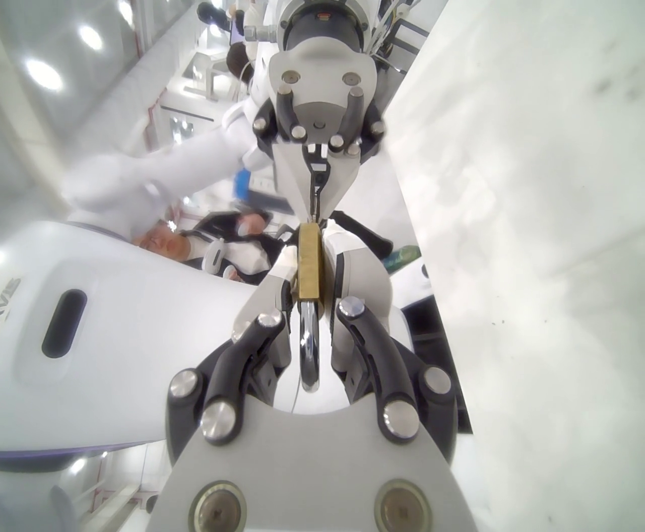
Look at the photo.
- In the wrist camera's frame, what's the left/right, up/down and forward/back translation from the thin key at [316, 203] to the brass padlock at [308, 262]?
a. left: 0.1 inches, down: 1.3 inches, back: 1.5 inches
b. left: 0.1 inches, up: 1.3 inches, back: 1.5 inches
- a. left: 0.1 inches, down: 1.3 inches, back: 1.5 inches
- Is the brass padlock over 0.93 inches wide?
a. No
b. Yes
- a. No
